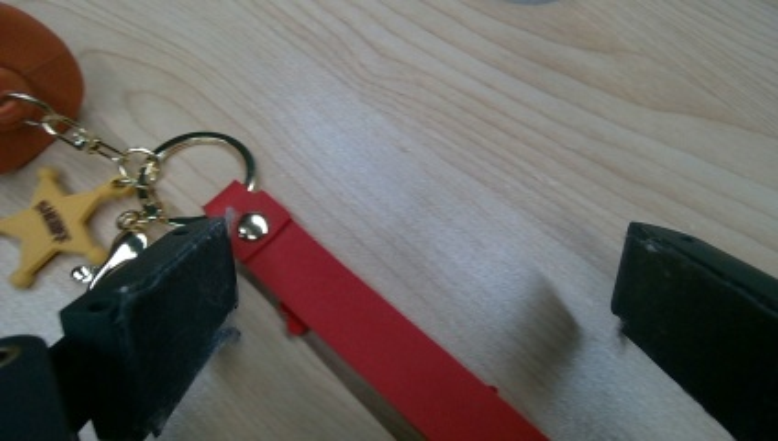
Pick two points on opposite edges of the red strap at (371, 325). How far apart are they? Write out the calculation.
Real span ≈ 1.6 cm
Edges: (344, 358), (389, 305)
Apparent span = √((389 - 344)² + (358 - 305)²) = 70 px
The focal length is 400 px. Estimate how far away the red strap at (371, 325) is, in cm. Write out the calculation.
Distance = focal length · real span / apparent span = 400 · 1.6 / 70 = 9.1 cm
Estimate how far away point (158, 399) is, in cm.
6.1
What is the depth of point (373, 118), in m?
0.120
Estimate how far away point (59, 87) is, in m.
0.096
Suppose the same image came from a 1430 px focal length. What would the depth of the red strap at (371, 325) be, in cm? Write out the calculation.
Distance = focal length · real span / apparent span = 1430 · 1.6 / 70 = 32.7 cm
